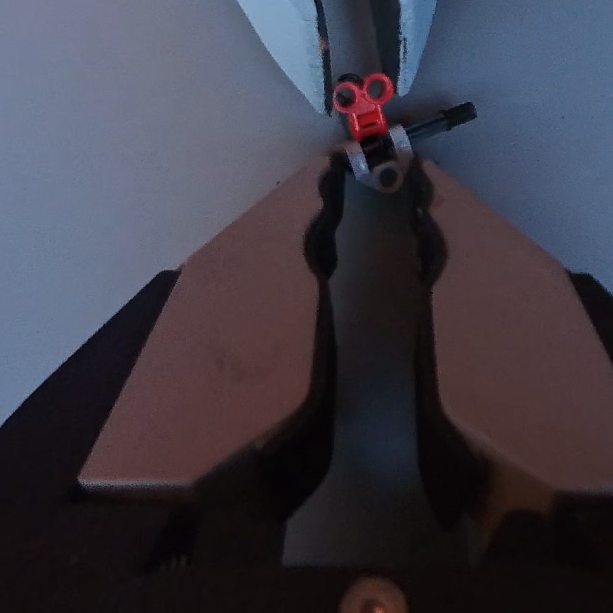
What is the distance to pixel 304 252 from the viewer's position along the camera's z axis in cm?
10.0

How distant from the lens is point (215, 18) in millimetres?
155

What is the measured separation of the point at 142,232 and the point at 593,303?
4.32 inches

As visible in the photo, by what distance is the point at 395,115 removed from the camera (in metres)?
0.153

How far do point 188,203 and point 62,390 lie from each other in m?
0.079

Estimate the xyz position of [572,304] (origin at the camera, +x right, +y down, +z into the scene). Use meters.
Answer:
(0.041, -0.001, 0.085)

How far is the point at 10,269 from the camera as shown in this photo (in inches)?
5.92

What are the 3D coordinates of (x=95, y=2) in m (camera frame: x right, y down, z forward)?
(-0.058, -0.085, 0.156)

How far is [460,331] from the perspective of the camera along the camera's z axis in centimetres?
8.3

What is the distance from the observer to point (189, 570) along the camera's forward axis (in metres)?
0.059

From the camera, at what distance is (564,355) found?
0.078m

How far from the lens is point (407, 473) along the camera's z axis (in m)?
0.145

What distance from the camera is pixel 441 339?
8.3 centimetres

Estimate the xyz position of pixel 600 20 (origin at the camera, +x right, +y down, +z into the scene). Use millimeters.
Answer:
(90, -87, 153)
